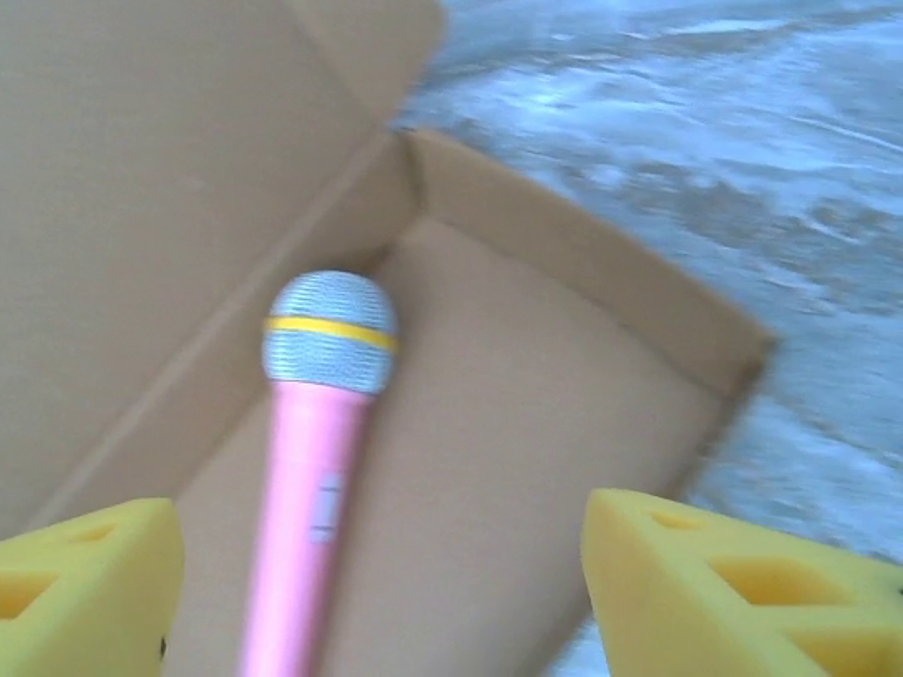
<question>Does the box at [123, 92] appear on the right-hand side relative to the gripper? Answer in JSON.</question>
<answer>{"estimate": false}</answer>
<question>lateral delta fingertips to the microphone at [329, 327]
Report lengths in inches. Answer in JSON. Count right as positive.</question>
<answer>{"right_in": -0.7}</answer>
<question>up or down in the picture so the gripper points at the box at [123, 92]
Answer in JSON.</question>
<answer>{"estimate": "up"}</answer>
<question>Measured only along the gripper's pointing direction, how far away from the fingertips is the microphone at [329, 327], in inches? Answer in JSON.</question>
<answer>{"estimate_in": 5.9}</answer>
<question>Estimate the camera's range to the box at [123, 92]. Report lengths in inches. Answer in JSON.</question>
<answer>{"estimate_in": 8.4}</answer>
